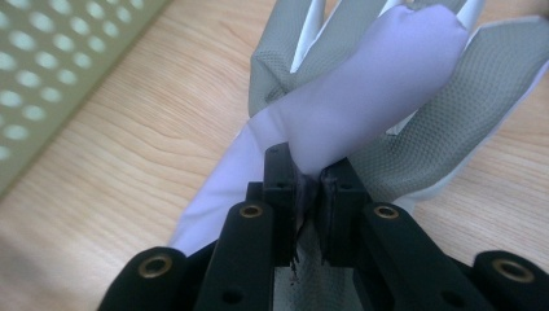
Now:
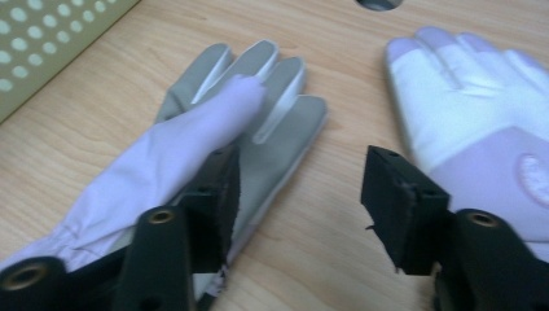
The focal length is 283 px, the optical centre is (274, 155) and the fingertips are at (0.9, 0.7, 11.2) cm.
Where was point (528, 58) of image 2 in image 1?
out of view
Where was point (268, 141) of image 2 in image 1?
[410, 129]
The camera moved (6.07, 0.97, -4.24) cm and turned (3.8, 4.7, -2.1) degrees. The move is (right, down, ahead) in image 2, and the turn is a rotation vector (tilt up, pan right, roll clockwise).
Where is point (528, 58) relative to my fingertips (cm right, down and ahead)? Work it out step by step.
In image 1: out of view, so can't triangulate
Depth: about 20.2 cm
Right of the camera: about 18.4 cm
Down from the camera: about -6.9 cm
Offset = (right, down, depth) - fingertips = (18.4, -6.9, 20.2) - (0.9, 0.7, 11.2) = (17.5, -7.6, 9.0) cm
Between the fingers? no
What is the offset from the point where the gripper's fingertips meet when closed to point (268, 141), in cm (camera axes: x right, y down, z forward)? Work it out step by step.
In image 1: (410, 129)
Lens distortion: small
Without the rotation = (410, 129) rotated by (-3.8, -4.7, 2.1) degrees = (383, 153)
Parallax in x = 383 - 268 = 115 px
Pixels from centre = 383 - 274 = 109 px
Depth = (focal length * move right - pixels from centre * move ahead) / parallax = (283 * 6.07 - 109 * (-4.24)) / 115 = (1717.81 - (-462.16)) / 115 = 2179.97 / 115 = 19.0 cm
Right of the camera = (x - centre x) * depth / focal length = (268 - 274) * 19.0 / 283 = -0.4 cm
Down from the camera = (y - centre y) * depth / focal length = (141 - 155) * 19.0 / 283 = -0.9 cm
Offset = (right, down, depth) - fingertips = (-0.4, -0.9, 19.0) - (0.9, 0.7, 11.2) = (-1.3, -1.6, 7.8) cm
Between the fingers? no
